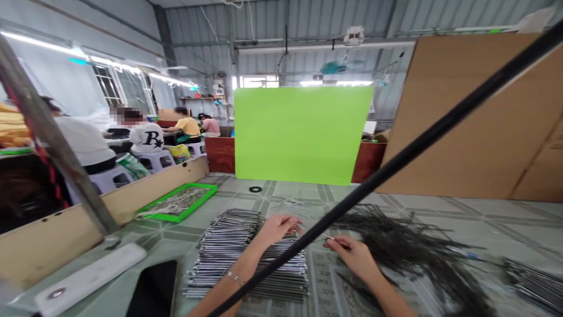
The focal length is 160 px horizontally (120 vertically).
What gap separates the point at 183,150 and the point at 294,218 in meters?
2.921

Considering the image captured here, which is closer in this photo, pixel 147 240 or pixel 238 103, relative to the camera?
pixel 147 240

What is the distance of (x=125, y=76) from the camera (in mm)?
2088

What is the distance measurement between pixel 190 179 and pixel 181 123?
2582 mm

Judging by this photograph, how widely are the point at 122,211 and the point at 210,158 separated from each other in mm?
485

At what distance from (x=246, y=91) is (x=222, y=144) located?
1.192 ft

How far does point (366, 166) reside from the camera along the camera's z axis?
0.836 metres

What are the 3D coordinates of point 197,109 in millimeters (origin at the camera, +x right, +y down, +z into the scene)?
(-2073, -1581, 3702)

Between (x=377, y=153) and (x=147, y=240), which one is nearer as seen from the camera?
(x=147, y=240)

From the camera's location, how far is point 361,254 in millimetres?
337

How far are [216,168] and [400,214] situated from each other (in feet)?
2.985

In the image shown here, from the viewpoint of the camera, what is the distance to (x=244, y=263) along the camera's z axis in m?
0.294

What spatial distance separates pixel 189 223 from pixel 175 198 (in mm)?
180

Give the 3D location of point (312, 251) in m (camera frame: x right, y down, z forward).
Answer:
(0.080, 0.326, 0.413)

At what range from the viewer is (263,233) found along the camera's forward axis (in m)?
0.344

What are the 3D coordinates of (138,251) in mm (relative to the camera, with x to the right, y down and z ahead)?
(-354, 303, 352)

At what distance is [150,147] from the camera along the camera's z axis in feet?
7.117

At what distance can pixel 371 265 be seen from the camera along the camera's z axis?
330 mm

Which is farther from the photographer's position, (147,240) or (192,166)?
(192,166)

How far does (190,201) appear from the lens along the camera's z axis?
585 mm

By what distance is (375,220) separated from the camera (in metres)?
0.534
